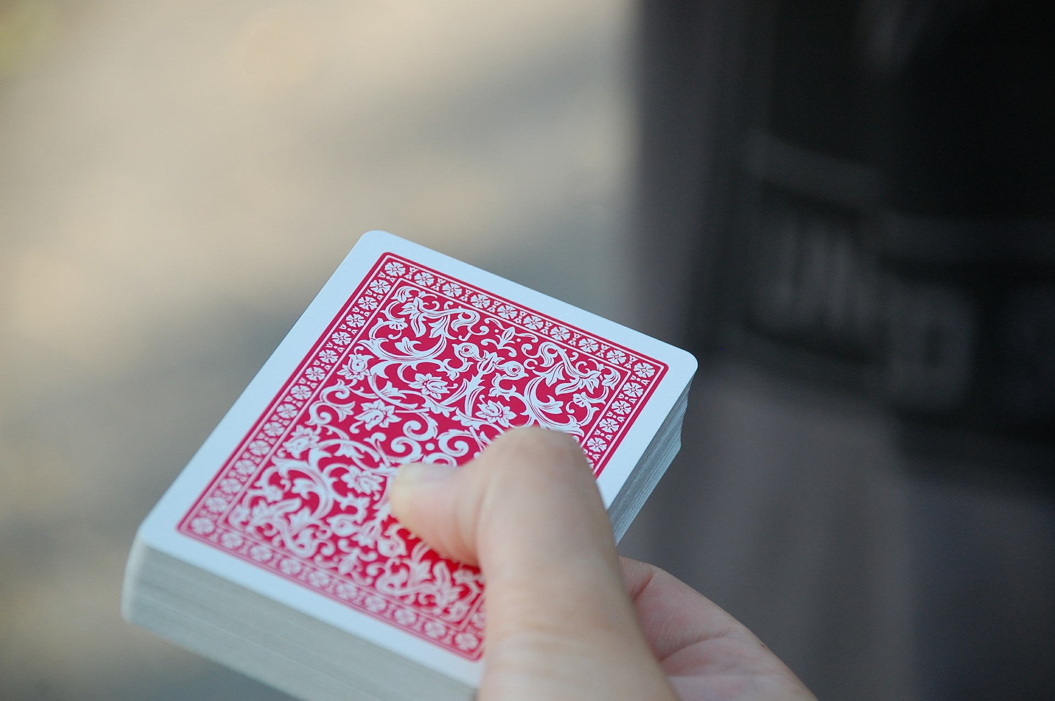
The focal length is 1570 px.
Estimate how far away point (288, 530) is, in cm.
25.6
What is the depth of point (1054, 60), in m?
0.382
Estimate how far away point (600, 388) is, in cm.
28.0
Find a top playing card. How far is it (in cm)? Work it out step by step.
Location: (404, 409)
Endpoints: (206, 544), (603, 321)
Apparent size = √((603 − 206)² + (544 − 321)²) = 455 px
Physical size ≈ 7.9 cm
Depth = focal length × physical size / apparent size = 1570 × 7.9 / 455 = 27.3 cm
